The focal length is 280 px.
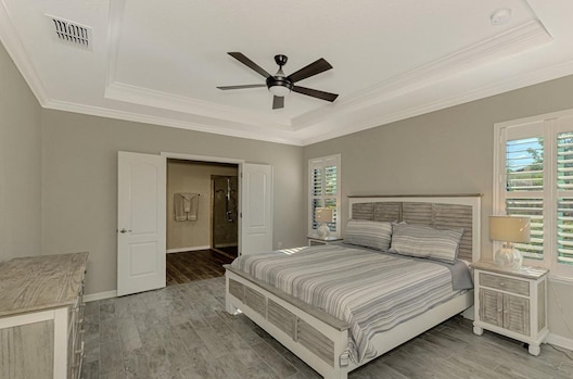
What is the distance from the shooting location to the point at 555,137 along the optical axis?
8.48 ft

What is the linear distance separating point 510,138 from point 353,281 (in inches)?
95.1

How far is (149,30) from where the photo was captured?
2619 millimetres

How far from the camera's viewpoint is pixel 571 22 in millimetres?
1940

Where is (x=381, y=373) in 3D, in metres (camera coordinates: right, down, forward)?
(0.79, 1.52, 2.21)

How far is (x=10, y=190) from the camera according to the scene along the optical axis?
104 inches

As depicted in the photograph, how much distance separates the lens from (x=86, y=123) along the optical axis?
4.24 metres

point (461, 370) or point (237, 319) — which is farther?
point (237, 319)

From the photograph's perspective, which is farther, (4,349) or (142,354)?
(142,354)

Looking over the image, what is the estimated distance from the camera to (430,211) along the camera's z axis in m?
3.61

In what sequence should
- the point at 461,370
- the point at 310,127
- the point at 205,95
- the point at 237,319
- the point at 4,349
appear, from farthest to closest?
the point at 310,127 > the point at 205,95 > the point at 237,319 > the point at 461,370 > the point at 4,349

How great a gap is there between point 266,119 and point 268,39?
101 inches

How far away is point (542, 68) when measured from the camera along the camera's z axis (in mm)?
2618

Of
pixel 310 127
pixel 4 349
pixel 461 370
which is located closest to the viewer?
pixel 4 349

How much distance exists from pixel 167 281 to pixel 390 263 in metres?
3.80

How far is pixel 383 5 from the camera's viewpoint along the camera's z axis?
6.95ft

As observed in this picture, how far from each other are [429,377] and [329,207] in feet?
11.2

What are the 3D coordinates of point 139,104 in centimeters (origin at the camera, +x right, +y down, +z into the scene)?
(-201, -117, 412)

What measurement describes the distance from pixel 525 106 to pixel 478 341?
250 centimetres

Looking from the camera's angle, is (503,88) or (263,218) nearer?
(503,88)

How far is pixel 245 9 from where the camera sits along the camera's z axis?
7.39ft

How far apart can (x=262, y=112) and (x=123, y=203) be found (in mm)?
2561

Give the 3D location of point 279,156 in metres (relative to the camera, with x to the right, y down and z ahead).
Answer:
(-0.12, -0.69, 6.05)
